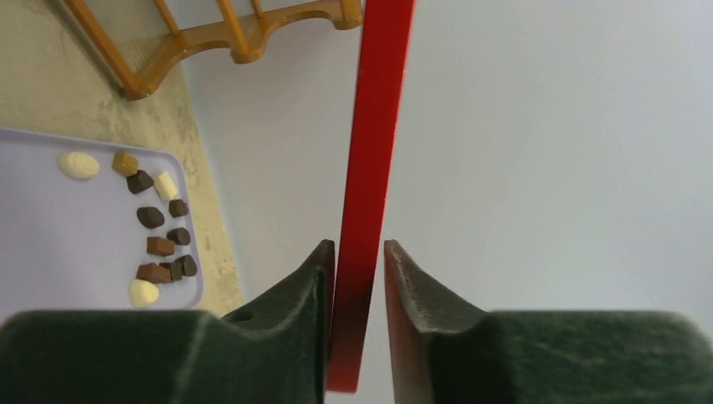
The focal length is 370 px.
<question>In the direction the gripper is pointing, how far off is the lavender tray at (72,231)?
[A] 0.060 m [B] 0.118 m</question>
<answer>B</answer>
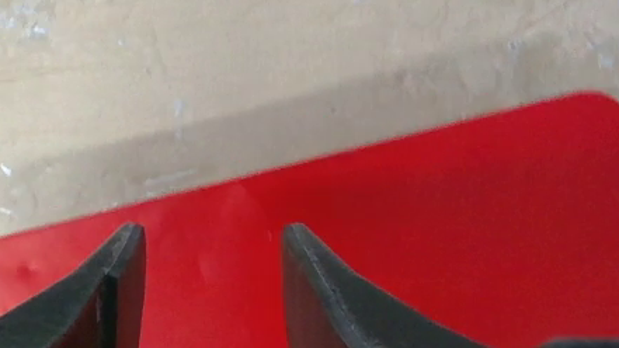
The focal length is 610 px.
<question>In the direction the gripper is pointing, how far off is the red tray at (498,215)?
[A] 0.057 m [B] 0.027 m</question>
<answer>B</answer>
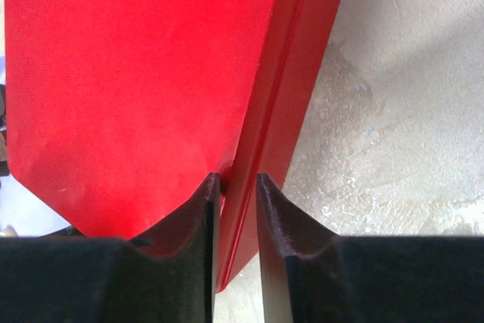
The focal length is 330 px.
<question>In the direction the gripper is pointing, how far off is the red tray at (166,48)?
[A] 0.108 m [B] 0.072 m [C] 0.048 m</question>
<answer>C</answer>
